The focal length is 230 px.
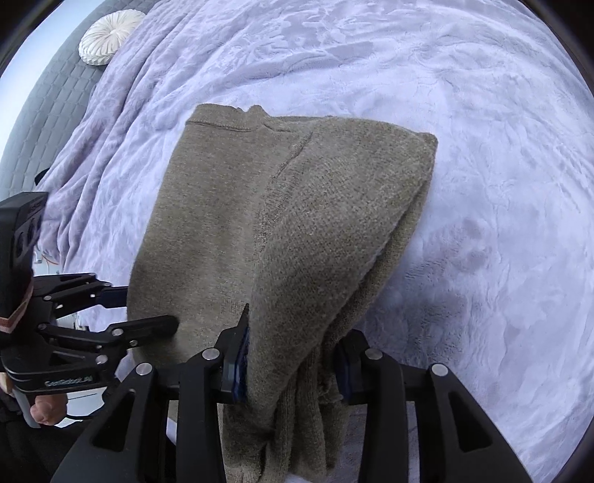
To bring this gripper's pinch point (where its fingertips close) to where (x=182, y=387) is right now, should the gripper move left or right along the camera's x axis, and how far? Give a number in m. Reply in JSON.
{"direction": "left", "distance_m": 0.036}

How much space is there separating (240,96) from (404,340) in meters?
0.275

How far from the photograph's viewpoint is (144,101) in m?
0.349

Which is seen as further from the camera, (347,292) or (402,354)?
(402,354)

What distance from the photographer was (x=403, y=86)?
0.441 ft

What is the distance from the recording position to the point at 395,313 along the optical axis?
0.418 ft

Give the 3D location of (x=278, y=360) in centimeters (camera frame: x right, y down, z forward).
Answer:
(-0.4, 3.7, 7.4)

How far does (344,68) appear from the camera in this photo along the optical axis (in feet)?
0.516

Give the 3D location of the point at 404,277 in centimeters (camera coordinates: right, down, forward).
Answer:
(6.9, 1.5, 12.8)

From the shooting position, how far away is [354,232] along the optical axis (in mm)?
70

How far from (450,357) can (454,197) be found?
102mm

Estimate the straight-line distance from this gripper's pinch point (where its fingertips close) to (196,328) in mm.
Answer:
85

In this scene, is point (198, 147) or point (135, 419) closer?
point (135, 419)

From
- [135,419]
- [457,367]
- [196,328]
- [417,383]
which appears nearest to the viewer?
[135,419]

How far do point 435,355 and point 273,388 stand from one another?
105 millimetres

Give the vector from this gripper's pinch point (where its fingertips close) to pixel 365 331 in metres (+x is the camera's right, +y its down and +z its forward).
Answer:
(0.046, 0.013, 0.005)

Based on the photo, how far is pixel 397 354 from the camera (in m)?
0.123

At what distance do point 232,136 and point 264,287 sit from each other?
0.506ft

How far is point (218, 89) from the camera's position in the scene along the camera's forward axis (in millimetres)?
225

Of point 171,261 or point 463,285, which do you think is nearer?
point 463,285

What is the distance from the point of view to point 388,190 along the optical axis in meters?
0.072

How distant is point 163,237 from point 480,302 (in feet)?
0.772

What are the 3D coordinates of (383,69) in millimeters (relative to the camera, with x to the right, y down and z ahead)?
(82, -164, 142)

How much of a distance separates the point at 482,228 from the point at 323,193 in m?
0.116

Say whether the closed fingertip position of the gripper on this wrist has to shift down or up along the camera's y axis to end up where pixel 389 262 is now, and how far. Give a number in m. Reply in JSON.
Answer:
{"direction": "up", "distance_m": 0.033}

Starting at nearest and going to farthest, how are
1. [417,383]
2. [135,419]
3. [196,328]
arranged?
[135,419]
[417,383]
[196,328]

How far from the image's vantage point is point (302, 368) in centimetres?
8.4
